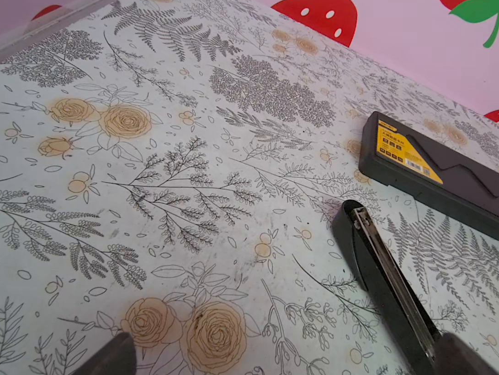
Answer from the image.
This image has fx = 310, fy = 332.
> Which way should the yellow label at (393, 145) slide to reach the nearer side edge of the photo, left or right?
Right
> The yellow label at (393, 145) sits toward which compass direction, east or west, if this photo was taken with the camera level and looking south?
West
